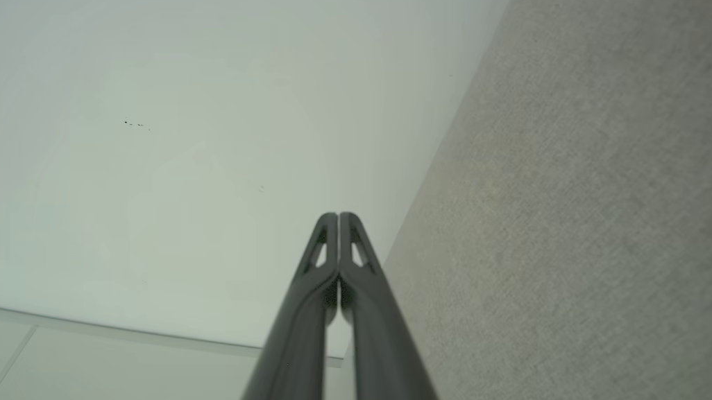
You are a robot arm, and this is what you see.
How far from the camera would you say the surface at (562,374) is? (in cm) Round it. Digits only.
18

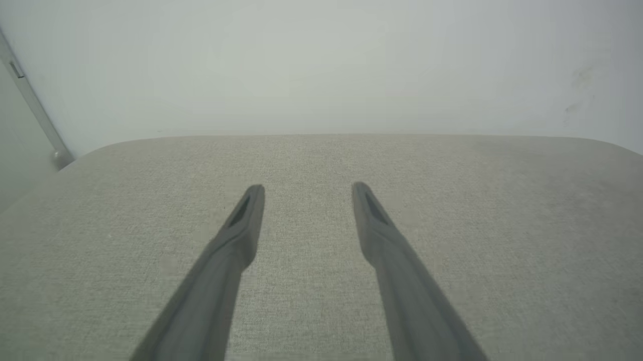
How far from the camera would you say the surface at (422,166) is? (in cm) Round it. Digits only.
36

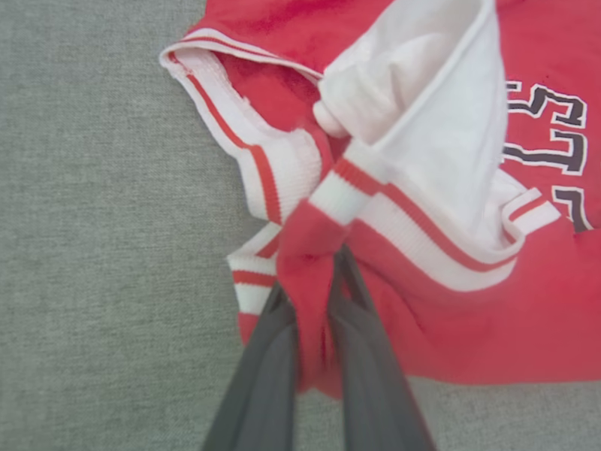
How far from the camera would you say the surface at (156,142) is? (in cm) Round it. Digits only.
16

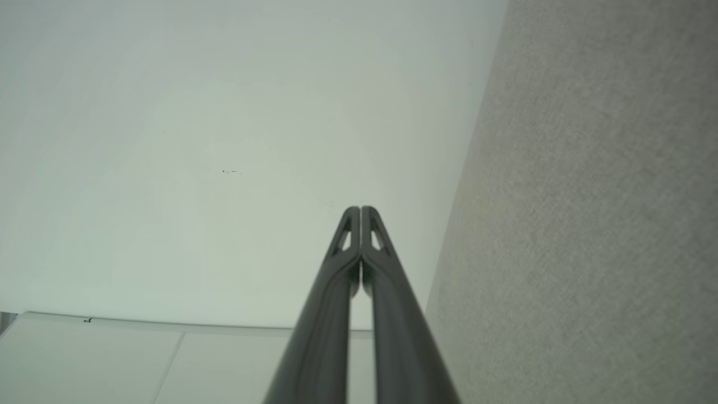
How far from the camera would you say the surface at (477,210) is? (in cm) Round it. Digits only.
34

